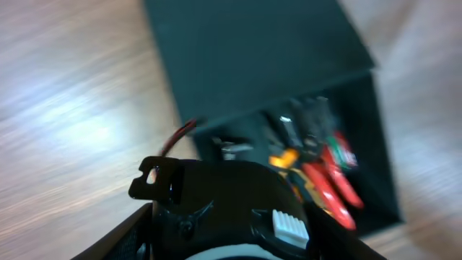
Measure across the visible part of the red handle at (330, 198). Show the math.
Real size: about 9.0 cm
Edge pixels: (307, 163), (350, 229)
Size in the image = sqrt((350 - 307)^2 + (229 - 163)^2) = 79 px
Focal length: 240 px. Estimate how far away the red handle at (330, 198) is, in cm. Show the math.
Distance from the camera = focal length * real size / size in the image = 240 * 9.0 / 79 = 27.3 cm
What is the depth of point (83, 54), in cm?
27.2
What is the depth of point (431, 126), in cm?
32.7
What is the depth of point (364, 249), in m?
0.059
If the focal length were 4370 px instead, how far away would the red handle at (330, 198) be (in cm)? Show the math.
Distance from the camera = focal length * real size / size in the image = 4370 * 9.0 / 79 = 497.8 cm
